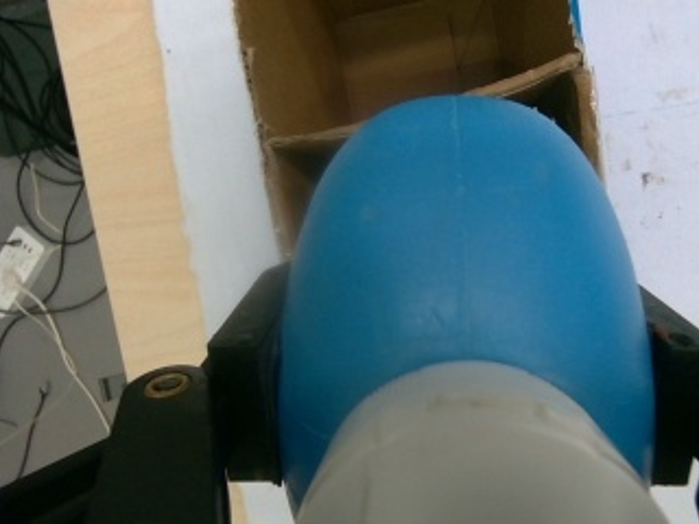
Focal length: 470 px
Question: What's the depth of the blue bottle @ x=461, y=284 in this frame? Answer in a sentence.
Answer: The camera is separated from the blue bottle @ x=461, y=284 by 0.069 meters.

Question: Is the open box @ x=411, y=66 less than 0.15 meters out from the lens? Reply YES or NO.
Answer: NO.

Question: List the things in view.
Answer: Blue and whitish plastic object, gripper, cardboard box, power strip, cables

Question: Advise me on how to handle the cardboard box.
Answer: Keep it dry and don't crush it.

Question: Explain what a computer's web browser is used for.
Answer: A web browser is used to open and view websites.

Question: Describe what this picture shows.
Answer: A black gripper holds a blue plastic object with a whitish end above an open cardboard box, with a power strip and cables off to the left.

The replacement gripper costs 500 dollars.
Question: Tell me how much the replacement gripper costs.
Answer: The replacement gripper costs 500 dollars.

